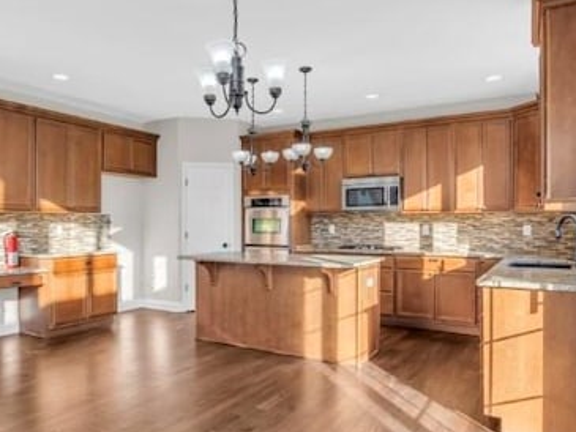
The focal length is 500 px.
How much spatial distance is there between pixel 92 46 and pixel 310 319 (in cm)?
293

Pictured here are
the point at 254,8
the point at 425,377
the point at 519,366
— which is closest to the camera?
the point at 519,366

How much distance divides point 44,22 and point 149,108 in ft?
8.77

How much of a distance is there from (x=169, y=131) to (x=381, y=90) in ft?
9.55

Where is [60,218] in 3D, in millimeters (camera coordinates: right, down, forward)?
(-2731, 29, 5860)

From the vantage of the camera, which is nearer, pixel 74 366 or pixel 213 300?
pixel 74 366

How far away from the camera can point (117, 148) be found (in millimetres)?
6218

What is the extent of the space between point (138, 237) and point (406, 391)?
4497mm

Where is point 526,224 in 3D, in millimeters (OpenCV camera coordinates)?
(2605, 98, 5763)

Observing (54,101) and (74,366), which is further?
(54,101)

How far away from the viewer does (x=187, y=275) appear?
6666 millimetres

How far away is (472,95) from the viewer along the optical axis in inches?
227

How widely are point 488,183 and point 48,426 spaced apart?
4779mm

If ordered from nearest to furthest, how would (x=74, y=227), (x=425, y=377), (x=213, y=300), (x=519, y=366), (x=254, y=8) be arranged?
(x=519, y=366) → (x=254, y=8) → (x=425, y=377) → (x=213, y=300) → (x=74, y=227)

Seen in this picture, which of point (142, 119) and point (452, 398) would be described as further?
point (142, 119)

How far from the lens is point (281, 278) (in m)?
4.60

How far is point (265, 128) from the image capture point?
7.29 metres

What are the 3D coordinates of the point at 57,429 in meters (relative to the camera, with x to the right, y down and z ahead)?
(-1.35, 1.25, 2.84)

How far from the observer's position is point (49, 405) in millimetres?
3210

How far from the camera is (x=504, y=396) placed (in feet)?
9.53

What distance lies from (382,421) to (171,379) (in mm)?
1636

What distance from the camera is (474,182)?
5.69 meters

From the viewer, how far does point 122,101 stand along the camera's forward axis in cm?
588
